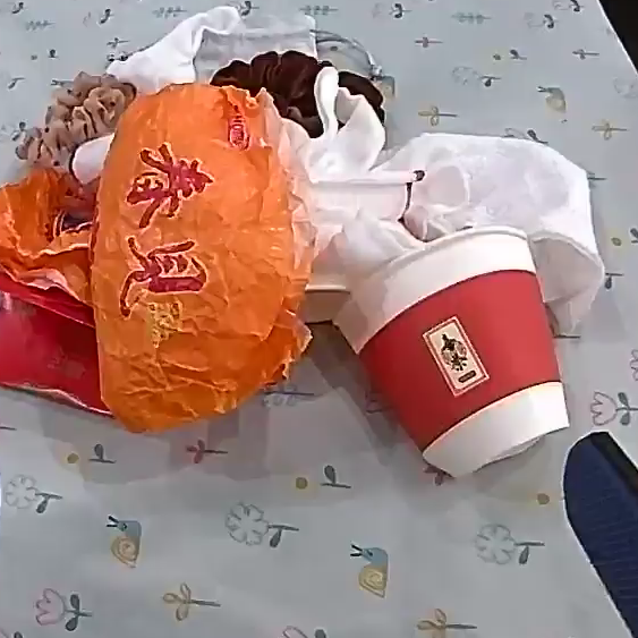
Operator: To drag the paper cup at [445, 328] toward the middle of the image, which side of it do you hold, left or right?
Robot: left
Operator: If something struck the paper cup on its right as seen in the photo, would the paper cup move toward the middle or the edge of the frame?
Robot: the middle
